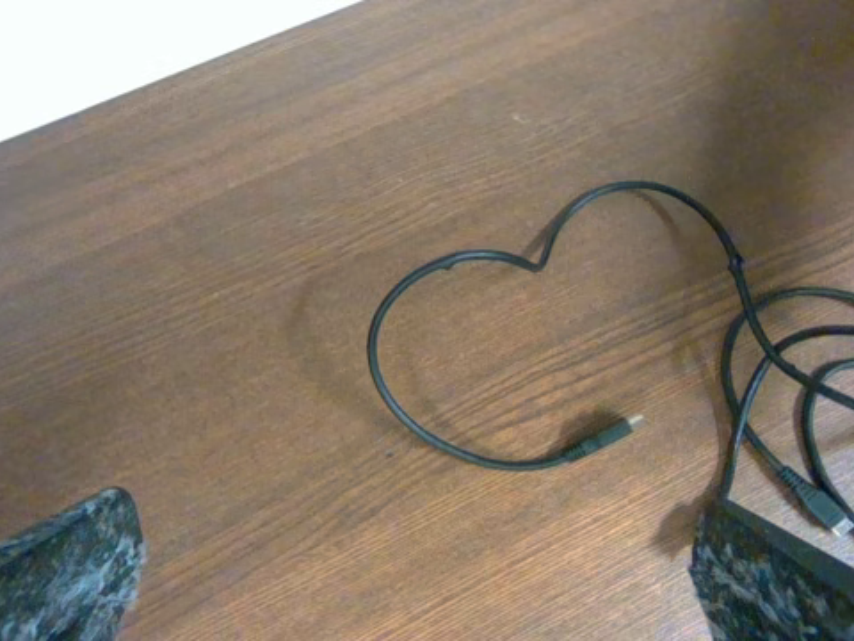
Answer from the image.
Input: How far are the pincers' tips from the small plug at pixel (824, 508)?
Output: ~13.4 inches
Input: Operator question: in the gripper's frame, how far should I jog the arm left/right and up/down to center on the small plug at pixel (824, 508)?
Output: right: 9.1 inches and down: 6.8 inches
